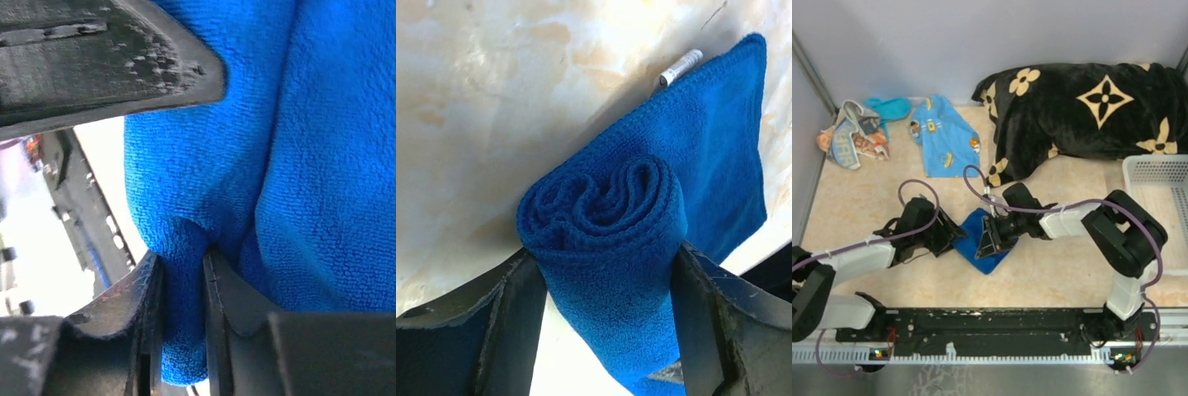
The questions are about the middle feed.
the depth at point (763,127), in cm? 23.4
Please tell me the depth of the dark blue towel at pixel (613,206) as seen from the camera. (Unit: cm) 12.9
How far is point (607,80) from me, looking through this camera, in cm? 13.5
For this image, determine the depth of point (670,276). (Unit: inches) 5.2
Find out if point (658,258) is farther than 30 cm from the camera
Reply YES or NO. NO
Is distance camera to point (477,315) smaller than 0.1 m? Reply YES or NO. YES
